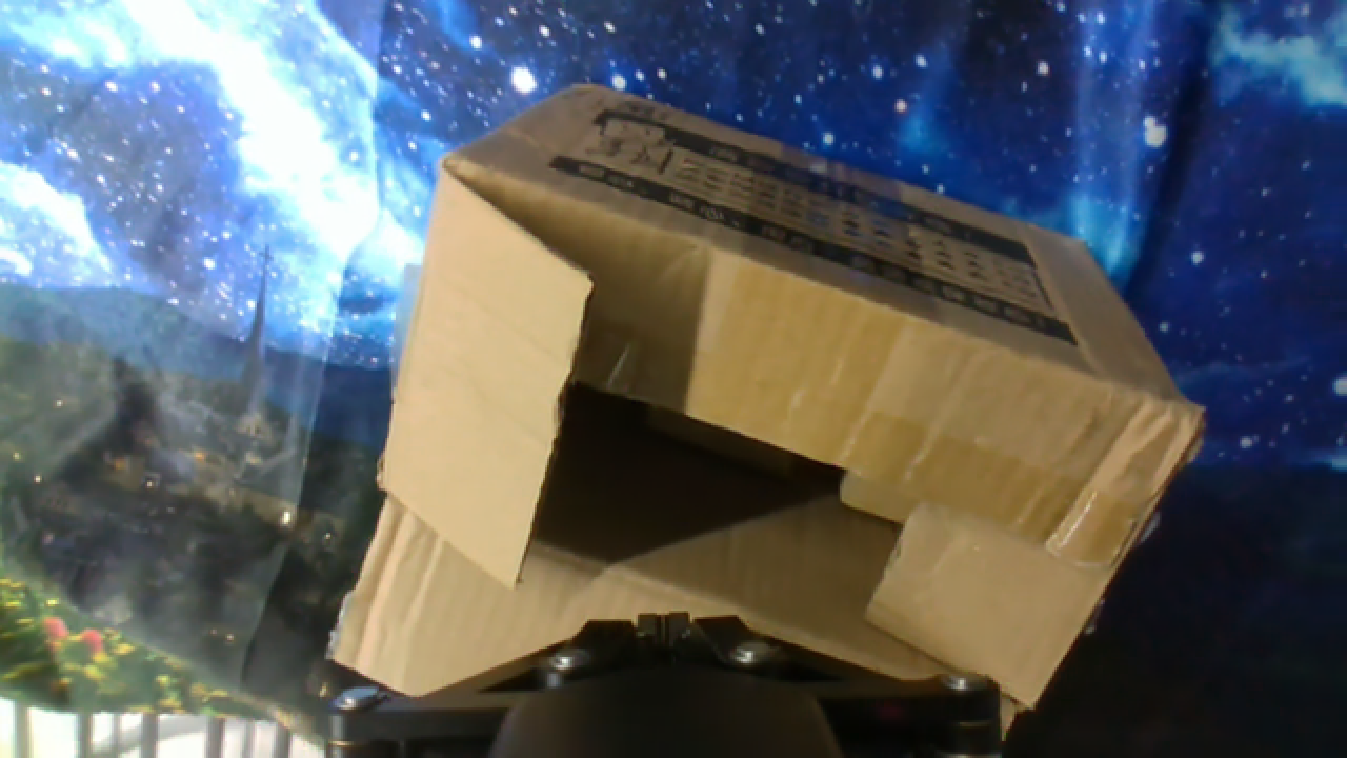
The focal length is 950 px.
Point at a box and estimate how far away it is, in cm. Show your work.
Location: (685, 272)
Edges: (401, 367), (1135, 533)
Apparent span = √((1135 − 401)² + (533 − 367)²) = 753 px
Actual span ≈ 20.7 cm
Distance from the camera = focal length × actual span ÷ apparent span = 950 × 20.7 ÷ 753 = 26.1 cm
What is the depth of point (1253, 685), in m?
0.446
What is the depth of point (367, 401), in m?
0.441
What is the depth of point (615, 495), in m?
0.320
